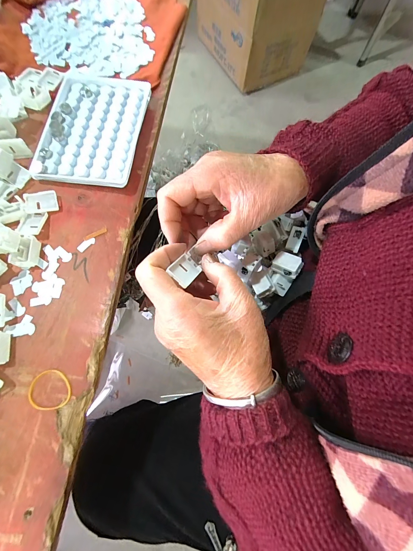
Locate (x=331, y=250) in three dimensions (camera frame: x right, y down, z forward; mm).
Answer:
(101, -20, 202)

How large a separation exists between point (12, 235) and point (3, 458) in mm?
168

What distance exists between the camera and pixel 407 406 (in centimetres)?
13.4

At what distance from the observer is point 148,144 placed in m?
0.27

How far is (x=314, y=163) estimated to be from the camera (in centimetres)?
20.0

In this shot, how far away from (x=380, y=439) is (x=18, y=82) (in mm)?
445

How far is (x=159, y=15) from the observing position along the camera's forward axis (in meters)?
0.32

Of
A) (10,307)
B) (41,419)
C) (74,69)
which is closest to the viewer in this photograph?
(41,419)

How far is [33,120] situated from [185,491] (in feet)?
1.34

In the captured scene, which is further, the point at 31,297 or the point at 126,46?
the point at 126,46

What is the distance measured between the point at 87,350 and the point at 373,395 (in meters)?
0.20

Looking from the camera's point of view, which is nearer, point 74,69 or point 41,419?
point 41,419

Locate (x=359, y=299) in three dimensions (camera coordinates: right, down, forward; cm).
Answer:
(10.2, 1.6, 16.7)

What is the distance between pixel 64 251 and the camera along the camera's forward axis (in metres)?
0.23

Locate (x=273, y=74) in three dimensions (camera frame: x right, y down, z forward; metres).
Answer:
(0.258, -0.774, 0.968)

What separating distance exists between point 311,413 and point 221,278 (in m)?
0.14

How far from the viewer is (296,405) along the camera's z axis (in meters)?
0.22

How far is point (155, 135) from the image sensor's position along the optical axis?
268 mm

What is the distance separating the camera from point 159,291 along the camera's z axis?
16.2cm

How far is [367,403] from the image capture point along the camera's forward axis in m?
0.15

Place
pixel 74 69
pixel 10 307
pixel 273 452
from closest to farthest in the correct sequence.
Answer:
pixel 273 452
pixel 10 307
pixel 74 69

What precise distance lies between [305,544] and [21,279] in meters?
0.28

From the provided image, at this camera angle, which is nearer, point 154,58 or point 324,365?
point 324,365
